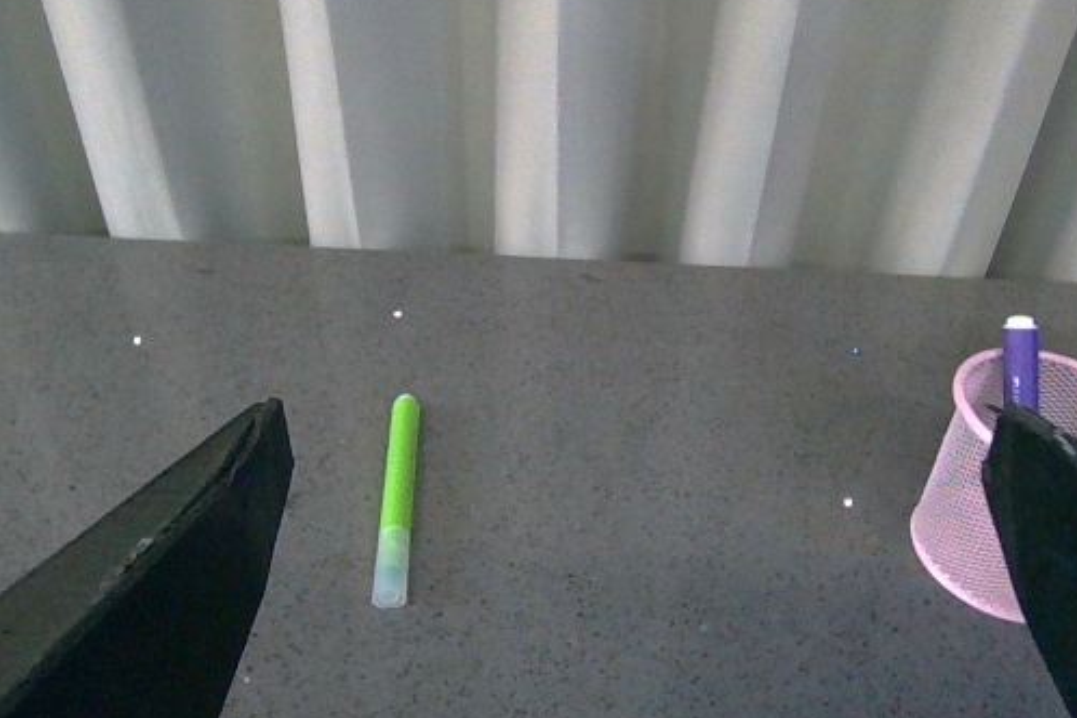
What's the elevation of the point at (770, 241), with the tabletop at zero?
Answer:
2.3 cm
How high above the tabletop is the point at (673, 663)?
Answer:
0.0 cm
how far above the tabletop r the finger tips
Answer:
27.5 cm
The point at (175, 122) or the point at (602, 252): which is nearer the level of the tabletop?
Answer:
the point at (602, 252)
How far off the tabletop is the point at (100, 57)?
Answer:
15.3 cm
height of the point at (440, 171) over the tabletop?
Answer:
5.5 cm
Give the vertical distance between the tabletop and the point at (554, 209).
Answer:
4.6 cm
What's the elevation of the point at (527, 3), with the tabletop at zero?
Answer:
19.9 cm
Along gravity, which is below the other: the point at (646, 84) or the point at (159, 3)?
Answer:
the point at (646, 84)
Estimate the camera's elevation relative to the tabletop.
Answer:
34.4 cm
